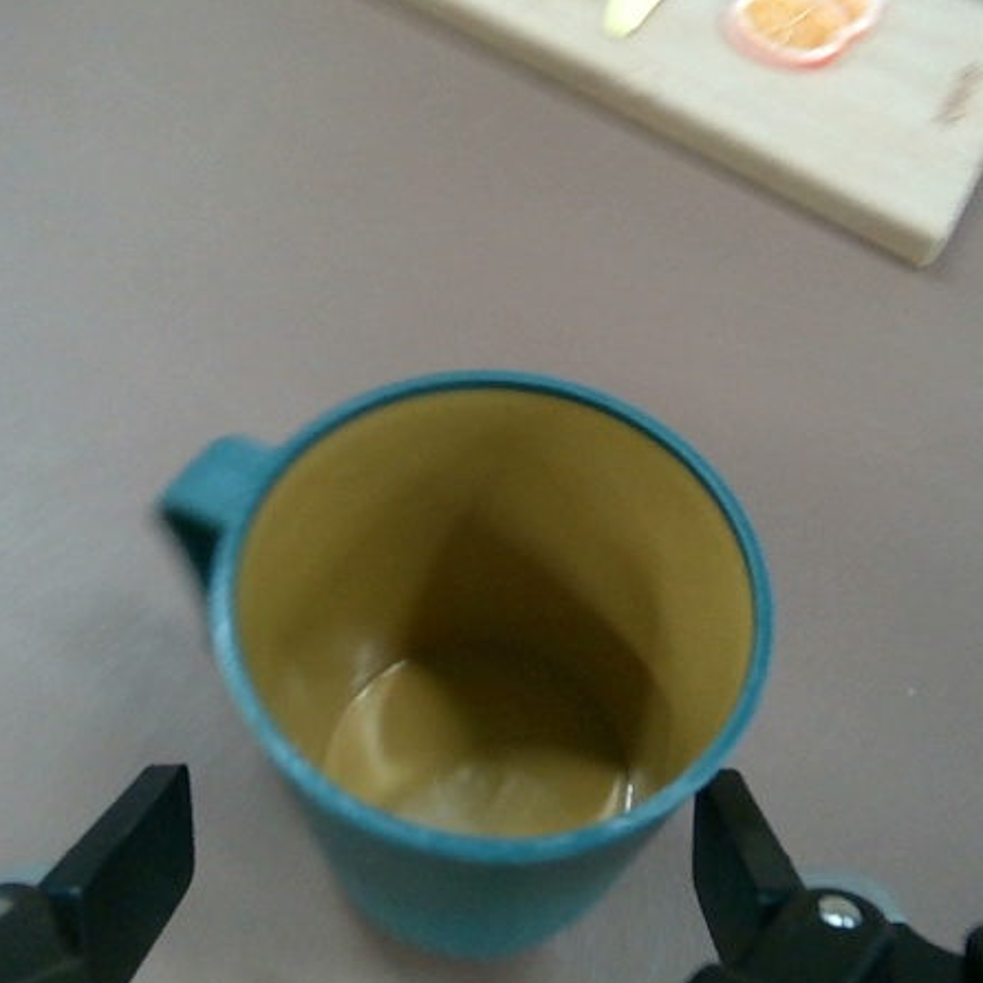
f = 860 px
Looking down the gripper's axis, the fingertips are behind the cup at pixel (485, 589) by 3 cm.
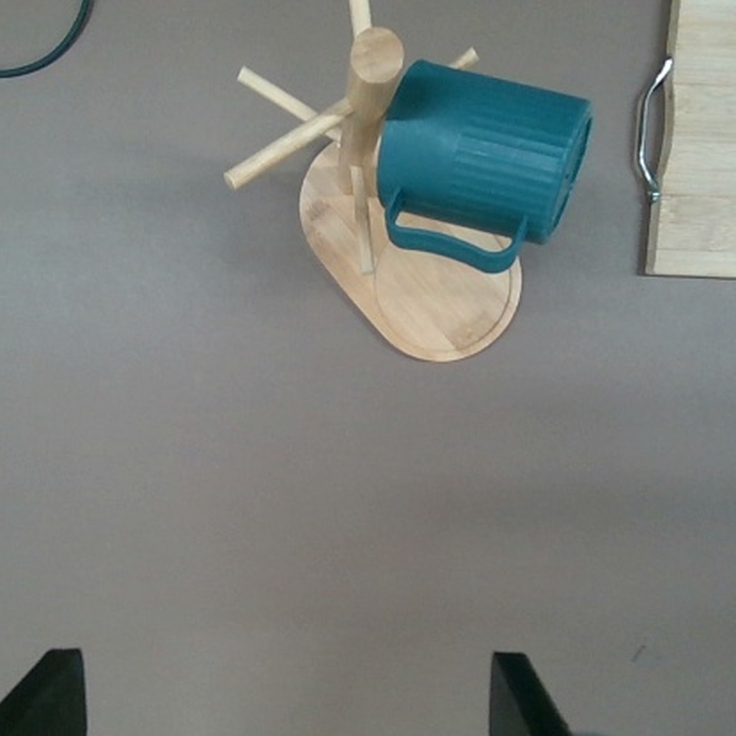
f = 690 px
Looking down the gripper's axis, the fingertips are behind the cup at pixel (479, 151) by 20 cm.
